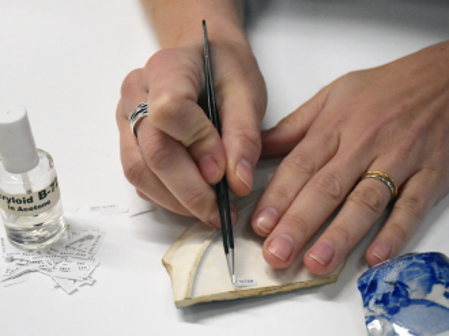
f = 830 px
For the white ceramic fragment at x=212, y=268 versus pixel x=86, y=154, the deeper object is pixel x=86, y=154.
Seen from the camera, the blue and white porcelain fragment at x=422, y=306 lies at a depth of 15 inches.
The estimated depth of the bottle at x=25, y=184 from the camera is 16 inches.
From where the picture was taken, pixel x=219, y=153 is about 17 inches away.
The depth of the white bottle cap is 15 inches.
